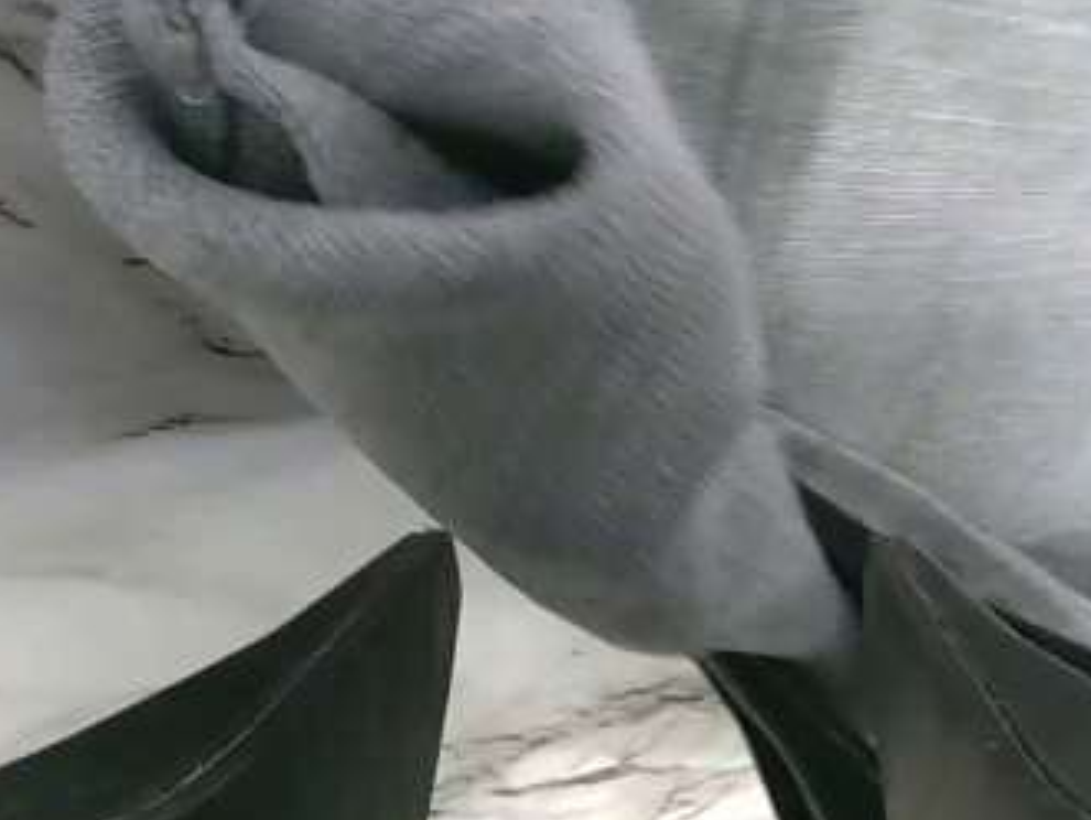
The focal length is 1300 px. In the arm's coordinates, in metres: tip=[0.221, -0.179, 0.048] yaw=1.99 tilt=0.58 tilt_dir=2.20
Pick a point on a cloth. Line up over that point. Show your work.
Cloth: pixel (728, 54)
Where the gripper would land: (512, 381)
Gap right in the picture ≈ 0.034 m
Gap up in the picture ≈ 0.039 m
Picture right, in the arm's axes = (cos(yaw), sin(yaw)) = (cos(1.99), sin(1.99)) = (-0.407, 0.913)
Picture up, in the arm's axes = (-sin(yaw), cos(yaw)) = (-0.913, -0.407)
Move = gap right · picture right + gap up · picture up = 0.034 · (-0.407, 0.913) + 0.039 · (-0.913, -0.407) = (-0.049, 0.015) m
Target = tip + move = (0.221, -0.179) + (-0.049, 0.015) = (0.172, -0.164) m
Length of the move = √((-0.049)² + 0.015²) = 0.051 m
Lined up already (within 0.02 m)? 0.051 ≥ 0.02, so no
